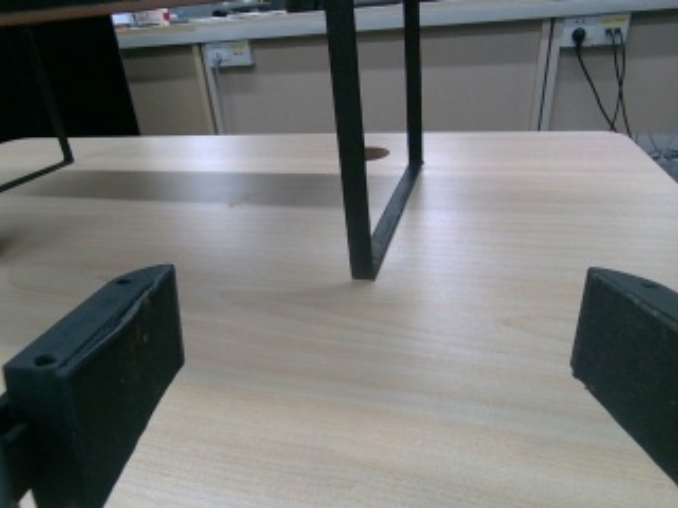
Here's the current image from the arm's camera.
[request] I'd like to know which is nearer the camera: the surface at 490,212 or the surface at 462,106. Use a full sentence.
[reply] Of the surface at 462,106 and the surface at 490,212, the one nearer the lens is the surface at 490,212.
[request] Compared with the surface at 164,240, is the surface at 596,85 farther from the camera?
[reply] yes
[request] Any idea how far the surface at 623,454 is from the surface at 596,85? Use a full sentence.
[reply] A straight line from the surface at 623,454 to the surface at 596,85 would be 1531 mm long.
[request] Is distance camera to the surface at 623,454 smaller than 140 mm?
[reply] no
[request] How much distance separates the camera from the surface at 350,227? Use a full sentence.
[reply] The surface at 350,227 is at a depth of 316 mm.
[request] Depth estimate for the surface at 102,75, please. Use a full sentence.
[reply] The distance from the camera to the surface at 102,75 comes out to 1493 mm.
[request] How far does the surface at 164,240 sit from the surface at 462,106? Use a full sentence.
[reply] The 3D distance between the surface at 462,106 and the surface at 164,240 comes to 1293 mm.
